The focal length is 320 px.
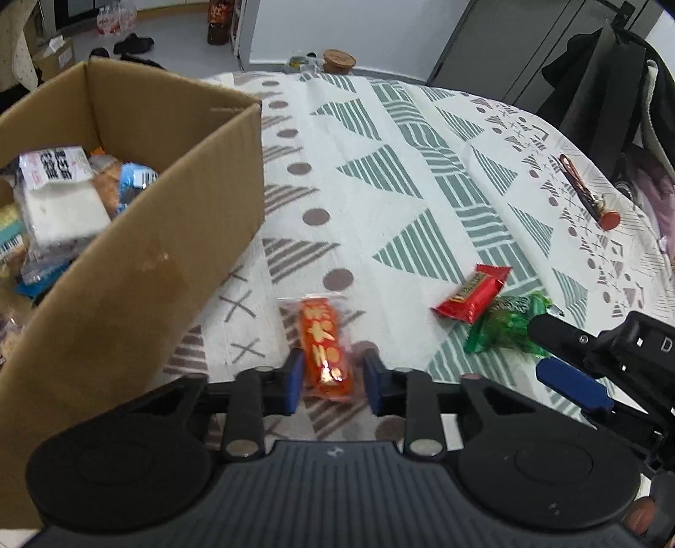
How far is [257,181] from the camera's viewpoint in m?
0.141

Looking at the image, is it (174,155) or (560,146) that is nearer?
(174,155)

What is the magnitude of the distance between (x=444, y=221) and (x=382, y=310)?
0.362 feet

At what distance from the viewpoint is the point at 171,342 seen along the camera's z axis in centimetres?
12.3

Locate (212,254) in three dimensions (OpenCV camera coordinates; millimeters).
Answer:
(-53, -11, 129)

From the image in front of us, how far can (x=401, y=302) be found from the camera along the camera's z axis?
0.635ft

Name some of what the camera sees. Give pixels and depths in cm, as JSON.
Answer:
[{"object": "orange snack", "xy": [322, 350], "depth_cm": 14.7}, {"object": "cardboard box", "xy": [127, 270], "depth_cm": 8.2}]

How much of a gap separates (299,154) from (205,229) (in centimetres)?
14.0

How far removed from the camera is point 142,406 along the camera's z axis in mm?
71

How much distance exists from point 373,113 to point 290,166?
0.144m

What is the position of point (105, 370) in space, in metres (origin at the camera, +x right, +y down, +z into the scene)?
(-0.078, 0.030, 0.082)

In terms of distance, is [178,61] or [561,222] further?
[178,61]

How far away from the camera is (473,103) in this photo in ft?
1.285

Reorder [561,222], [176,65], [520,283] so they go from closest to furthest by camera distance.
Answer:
[520,283] → [561,222] → [176,65]

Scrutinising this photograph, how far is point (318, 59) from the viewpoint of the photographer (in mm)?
988

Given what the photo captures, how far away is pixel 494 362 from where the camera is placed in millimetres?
188

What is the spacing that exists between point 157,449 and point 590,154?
78.0 centimetres

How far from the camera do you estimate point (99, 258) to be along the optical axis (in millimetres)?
68
